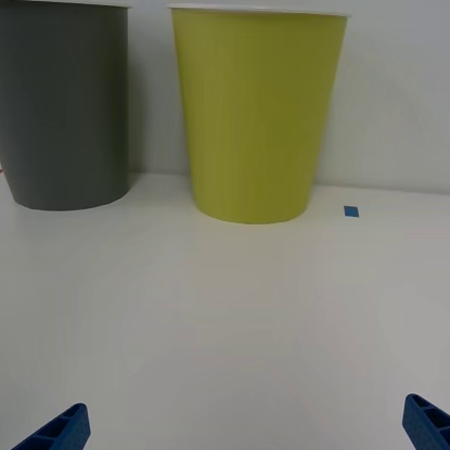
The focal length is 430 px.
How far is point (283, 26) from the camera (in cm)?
41.1
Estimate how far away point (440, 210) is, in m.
0.62
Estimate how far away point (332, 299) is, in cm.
40.1
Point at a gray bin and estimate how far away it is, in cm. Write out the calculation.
Pixel: (61, 103)
Edge pixels: (59, 2), (59, 210)
Size in the image = 210 − 2 = 208 px
Physical size ≈ 23.3 cm
Depth = focal length × physical size ÷ size in the image = 430 × 23.3 ÷ 208 = 48.2 cm
